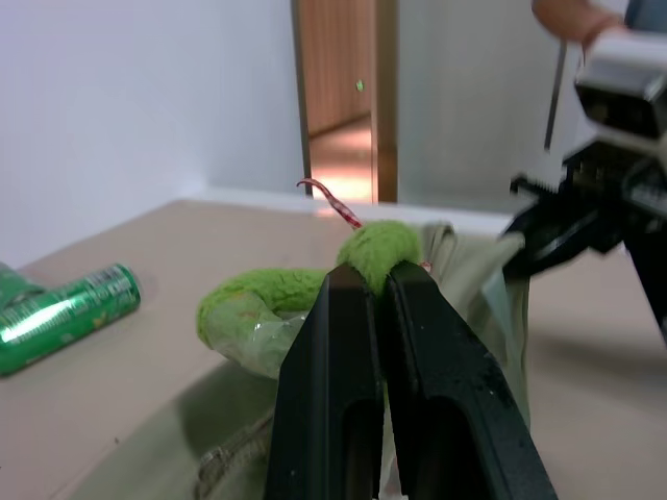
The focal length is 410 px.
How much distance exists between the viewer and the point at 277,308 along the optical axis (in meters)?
0.123

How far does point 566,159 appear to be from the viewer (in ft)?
0.767

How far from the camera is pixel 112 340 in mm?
404

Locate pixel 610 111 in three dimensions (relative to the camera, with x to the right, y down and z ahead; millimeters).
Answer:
(139, -70, 205)

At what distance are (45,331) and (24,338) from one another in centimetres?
1.6

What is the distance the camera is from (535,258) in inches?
7.99

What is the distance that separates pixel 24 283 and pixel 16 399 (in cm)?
13.5

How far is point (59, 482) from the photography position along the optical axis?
0.266m

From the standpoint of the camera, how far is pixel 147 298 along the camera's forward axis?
1.559 feet

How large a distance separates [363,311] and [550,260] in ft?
0.552

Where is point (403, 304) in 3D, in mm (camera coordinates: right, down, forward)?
(12, 10, 72)

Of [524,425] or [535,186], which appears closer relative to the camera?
[524,425]

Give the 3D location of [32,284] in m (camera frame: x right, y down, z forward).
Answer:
(-0.317, 0.037, 0.424)

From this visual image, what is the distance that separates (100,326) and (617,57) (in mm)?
469

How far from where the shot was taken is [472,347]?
65mm

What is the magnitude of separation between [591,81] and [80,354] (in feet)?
1.486

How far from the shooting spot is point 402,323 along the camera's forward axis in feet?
0.226

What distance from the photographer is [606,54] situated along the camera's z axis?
0.199m

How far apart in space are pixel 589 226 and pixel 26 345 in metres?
0.443
